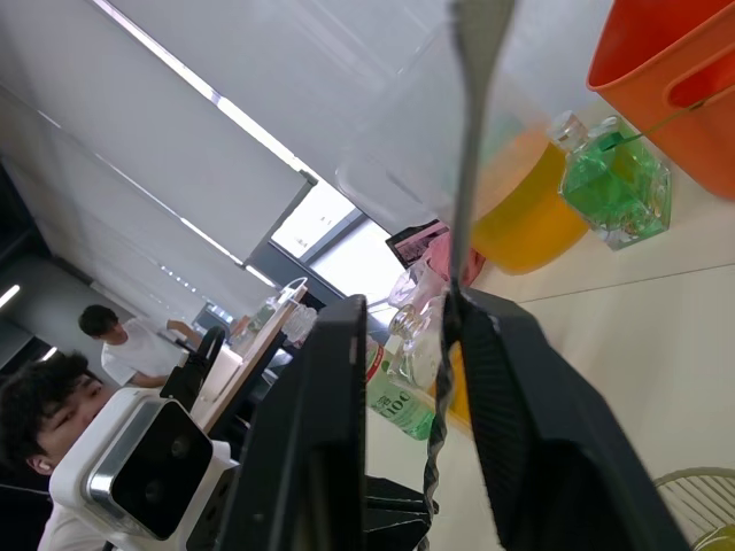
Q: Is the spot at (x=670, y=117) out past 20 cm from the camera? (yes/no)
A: Yes.
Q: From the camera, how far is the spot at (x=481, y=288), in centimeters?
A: Around 63.6 cm.
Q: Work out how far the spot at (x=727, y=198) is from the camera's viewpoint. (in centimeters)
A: Around 34.9 cm.
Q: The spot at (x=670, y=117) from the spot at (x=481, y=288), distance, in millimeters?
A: Around 355 mm.
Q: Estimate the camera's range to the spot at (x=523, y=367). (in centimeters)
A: Around 6.7 cm.
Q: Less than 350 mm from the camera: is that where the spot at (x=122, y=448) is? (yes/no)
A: Yes.
